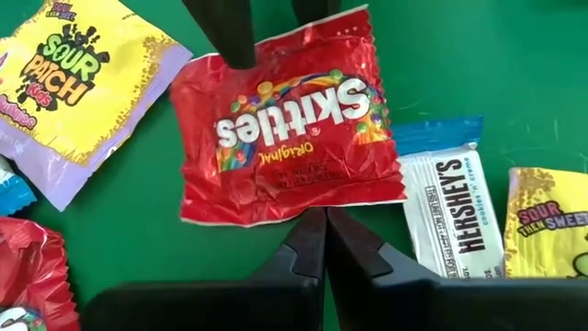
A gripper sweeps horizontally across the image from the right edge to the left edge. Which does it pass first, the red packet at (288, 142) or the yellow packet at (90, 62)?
the red packet
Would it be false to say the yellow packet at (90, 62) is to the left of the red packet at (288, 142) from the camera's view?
no
